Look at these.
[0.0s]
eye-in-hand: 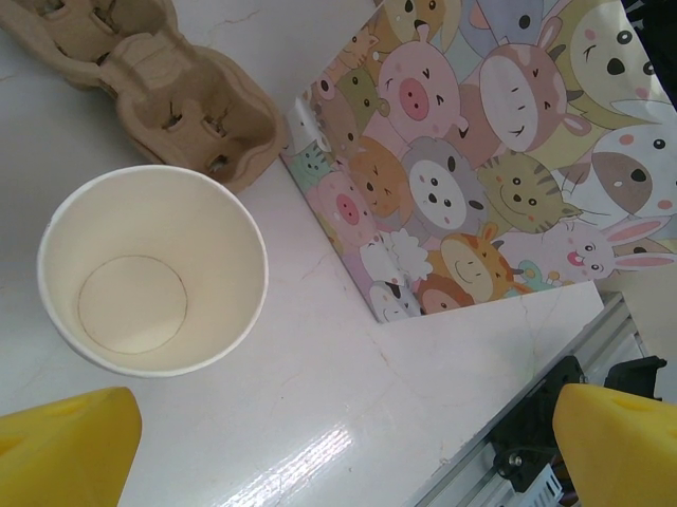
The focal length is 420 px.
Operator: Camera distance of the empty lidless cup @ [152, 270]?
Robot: 26.3 cm
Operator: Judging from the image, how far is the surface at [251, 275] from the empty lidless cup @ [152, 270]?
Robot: 10.0 cm
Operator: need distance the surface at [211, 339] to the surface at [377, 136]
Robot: 16.9 cm
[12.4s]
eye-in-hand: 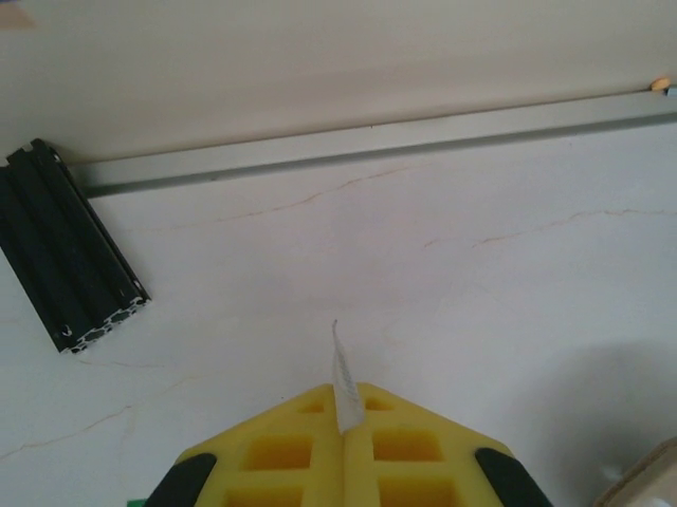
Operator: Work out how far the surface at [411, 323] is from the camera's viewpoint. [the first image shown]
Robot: 41.7 cm
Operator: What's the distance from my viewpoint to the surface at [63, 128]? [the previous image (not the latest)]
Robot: 29.1 cm
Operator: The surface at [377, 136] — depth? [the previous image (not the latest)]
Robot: 28.0 cm
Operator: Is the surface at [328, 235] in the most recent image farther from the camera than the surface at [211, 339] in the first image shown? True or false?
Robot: true
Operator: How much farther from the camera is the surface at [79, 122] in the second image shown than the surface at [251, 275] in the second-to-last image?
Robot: 9.3 cm
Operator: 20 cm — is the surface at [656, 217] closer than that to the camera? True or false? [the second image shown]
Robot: false
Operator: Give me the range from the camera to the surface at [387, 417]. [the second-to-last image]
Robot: 37.4 cm
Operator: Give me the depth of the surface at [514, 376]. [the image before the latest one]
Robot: 47.9 cm
